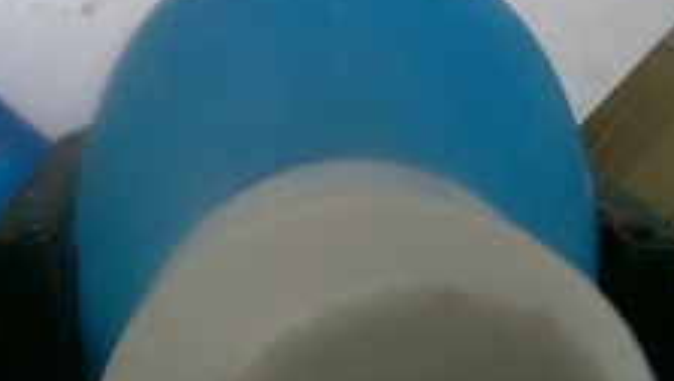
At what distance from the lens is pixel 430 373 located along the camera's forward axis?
2.17 inches

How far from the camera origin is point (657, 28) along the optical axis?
0.37 meters

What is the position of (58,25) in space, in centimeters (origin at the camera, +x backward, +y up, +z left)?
(-36.6, 9.8, 16.6)

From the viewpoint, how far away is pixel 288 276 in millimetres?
54

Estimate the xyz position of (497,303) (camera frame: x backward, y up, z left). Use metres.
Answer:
(-0.055, -0.009, -0.012)

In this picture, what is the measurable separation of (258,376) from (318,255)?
0.01 m

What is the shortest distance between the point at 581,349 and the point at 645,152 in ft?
1.55

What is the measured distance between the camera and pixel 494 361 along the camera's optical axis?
0.182 feet

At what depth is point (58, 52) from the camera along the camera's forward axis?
36.9 centimetres

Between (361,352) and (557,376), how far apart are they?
16 millimetres

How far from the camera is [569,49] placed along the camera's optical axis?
375 mm

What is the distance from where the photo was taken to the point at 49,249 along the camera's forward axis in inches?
2.79

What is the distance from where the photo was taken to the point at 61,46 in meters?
0.37

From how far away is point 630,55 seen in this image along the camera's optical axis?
0.38 meters

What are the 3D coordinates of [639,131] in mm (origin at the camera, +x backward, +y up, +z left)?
(-487, 43, -206)
